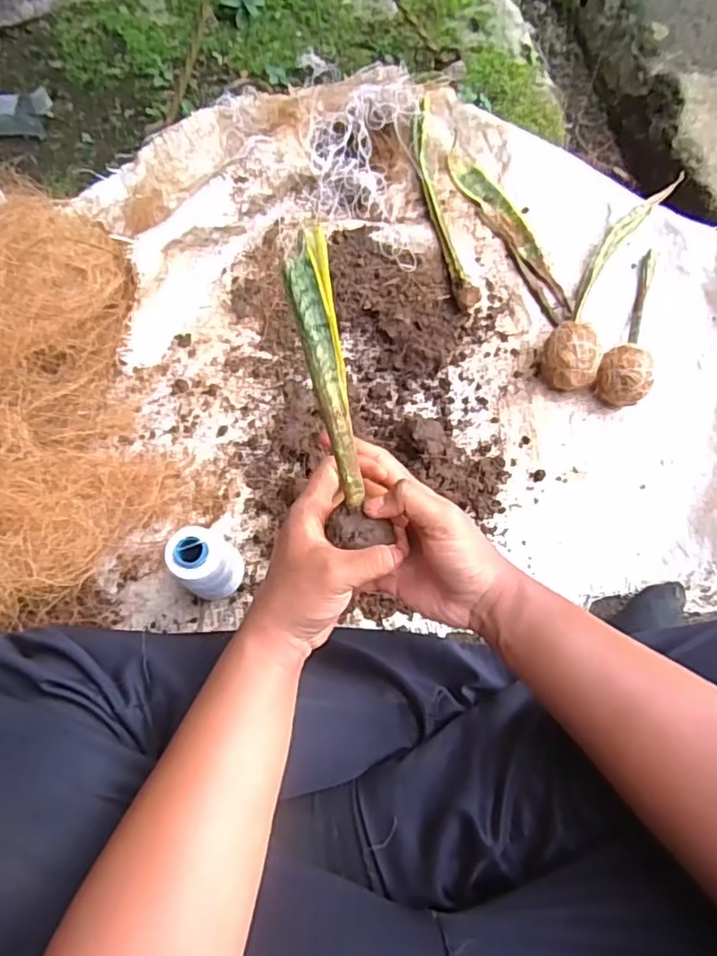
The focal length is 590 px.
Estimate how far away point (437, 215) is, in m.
0.71
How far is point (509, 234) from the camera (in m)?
0.71
